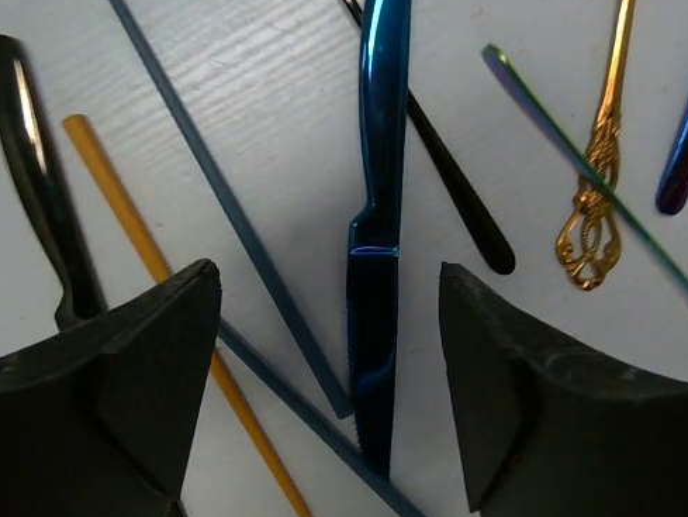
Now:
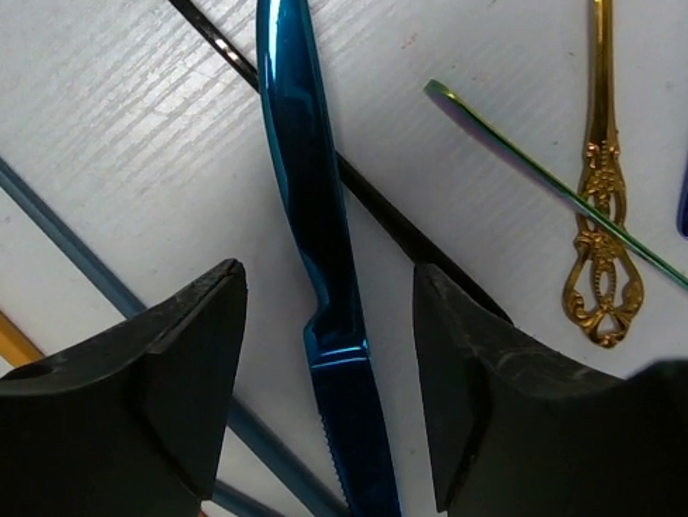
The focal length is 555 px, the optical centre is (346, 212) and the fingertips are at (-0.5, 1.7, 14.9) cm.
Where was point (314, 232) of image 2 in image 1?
[377, 150]
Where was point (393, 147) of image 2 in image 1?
[450, 92]
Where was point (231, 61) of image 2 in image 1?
out of view
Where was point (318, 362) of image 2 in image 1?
[355, 251]
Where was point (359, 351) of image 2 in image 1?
[390, 251]
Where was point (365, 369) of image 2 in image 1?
[392, 266]
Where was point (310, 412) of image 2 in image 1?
[338, 293]
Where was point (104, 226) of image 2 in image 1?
[210, 108]
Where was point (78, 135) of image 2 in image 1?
[208, 32]
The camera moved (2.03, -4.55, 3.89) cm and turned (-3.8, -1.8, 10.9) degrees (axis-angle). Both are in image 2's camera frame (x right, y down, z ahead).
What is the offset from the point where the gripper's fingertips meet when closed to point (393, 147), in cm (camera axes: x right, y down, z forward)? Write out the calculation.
Match in image 1: (450, 92)
Lens distortion: small
Corrected for the turn = (450, 92) rotated by (3.8, 1.8, -10.9) degrees = (441, 32)
Parallax in y = 32 - 147 = -115 px
Pixels from centre = 32 - 212 = -180 px
Depth = (focal length * move down - pixels from centre * move ahead) / parallax = (555 * (-4.55) - (-180) * 3.89) / (-115) = (-2525.25 - (-700.2)) / (-115) = -1825.05 / (-115) = 15.9 cm
Right of the camera = (x - centre x) * depth / focal length = (393 - 346) * 15.9 / 555 = 1.3 cm
Down from the camera = (y - centre y) * depth / focal length = (147 - 212) * 15.9 / 555 = -1.9 cm
From the fingertips = (right, down, depth) - fingertips = (1.3, -1.9, 15.9) - (-0.5, 1.7, 14.9) = (1.8, -3.6, 1.0) cm
Between the fingers? no
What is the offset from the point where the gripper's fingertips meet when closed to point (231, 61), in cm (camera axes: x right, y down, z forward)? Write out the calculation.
Match in image 1: out of view, so can't triangulate
Depth by eye ≈ 15.1 cm
Right of the camera = (x - centre x) * depth / focal length = (231 - 346) * 15.1 / 555 = -3.1 cm
Down from the camera = (y - centre y) * depth / focal length = (61 - 212) * 15.1 / 555 = -4.1 cm
From the fingertips = (right, down, depth) - fingertips = (-3.1, -4.1, 15.1) - (-0.5, 1.7, 14.9) = (-2.6, -5.8, 0.2) cm
Between the fingers? no
